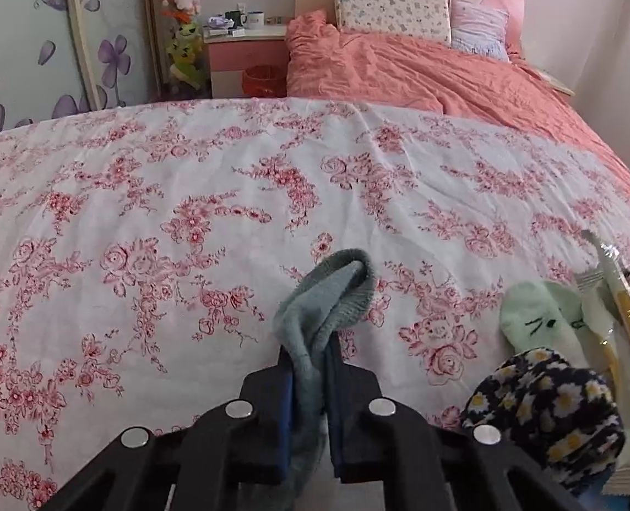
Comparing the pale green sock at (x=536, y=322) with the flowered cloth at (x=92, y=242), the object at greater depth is the flowered cloth.
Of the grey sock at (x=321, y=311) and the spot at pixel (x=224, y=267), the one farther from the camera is the spot at pixel (x=224, y=267).
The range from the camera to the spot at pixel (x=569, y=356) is 0.115 m.
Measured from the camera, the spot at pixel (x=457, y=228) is 0.189 m away.
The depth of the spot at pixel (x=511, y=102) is 1.136 m.
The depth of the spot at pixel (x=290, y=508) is 0.091 m.
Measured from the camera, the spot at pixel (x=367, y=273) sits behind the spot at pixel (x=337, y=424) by 0.057 m.
